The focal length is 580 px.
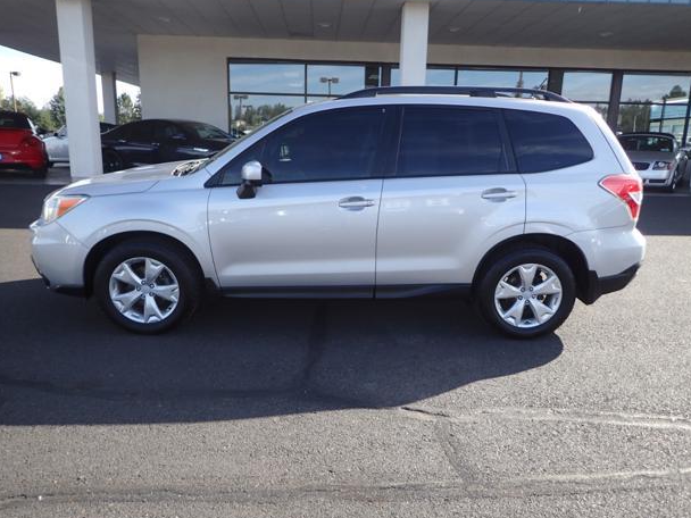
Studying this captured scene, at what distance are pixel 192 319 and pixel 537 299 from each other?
2876 mm

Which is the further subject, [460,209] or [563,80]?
[563,80]

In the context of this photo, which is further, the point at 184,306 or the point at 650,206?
the point at 650,206

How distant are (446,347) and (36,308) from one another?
12.0ft

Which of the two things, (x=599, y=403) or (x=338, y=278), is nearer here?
(x=599, y=403)

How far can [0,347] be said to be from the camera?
4.33 metres

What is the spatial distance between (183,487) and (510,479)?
62.7 inches

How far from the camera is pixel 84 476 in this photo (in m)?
2.80

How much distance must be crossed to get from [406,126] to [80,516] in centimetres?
335

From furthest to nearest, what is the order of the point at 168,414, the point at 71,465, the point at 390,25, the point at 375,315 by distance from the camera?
1. the point at 390,25
2. the point at 375,315
3. the point at 168,414
4. the point at 71,465

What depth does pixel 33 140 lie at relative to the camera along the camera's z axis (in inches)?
540

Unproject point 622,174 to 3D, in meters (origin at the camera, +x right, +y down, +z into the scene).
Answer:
(2.13, -0.65, 4.45)

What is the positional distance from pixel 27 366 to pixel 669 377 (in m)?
4.47

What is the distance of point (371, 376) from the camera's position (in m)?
3.97

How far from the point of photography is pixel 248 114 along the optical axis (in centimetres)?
1818

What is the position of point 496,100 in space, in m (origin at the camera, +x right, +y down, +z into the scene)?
(1.19, -1.26, 4.59)

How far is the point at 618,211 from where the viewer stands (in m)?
4.44

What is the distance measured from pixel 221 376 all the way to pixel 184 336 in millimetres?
825

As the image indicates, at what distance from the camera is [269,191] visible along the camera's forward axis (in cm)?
434

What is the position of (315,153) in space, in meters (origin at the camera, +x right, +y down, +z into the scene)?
(-0.23, -0.81, 4.43)

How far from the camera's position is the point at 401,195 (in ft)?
14.2

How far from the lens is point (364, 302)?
18.4ft

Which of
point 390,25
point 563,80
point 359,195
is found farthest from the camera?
point 563,80
